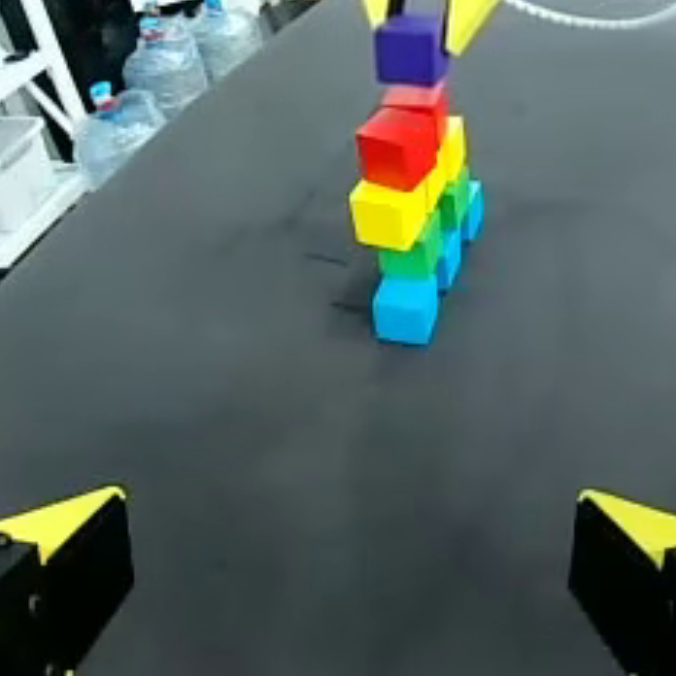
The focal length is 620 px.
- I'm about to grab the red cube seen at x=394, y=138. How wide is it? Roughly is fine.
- 4 cm.
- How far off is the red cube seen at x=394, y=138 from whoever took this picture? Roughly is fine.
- 30 cm.
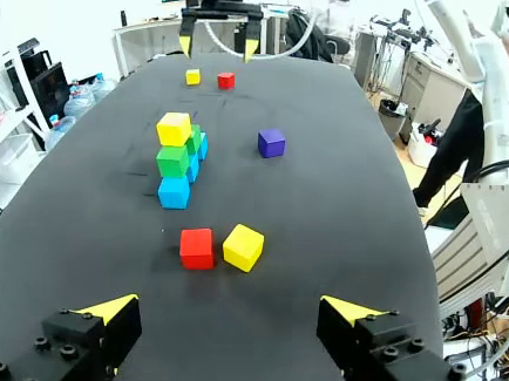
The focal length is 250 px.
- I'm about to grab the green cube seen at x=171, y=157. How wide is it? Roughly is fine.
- 4 cm.
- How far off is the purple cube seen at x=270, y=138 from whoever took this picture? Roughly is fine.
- 34 cm.
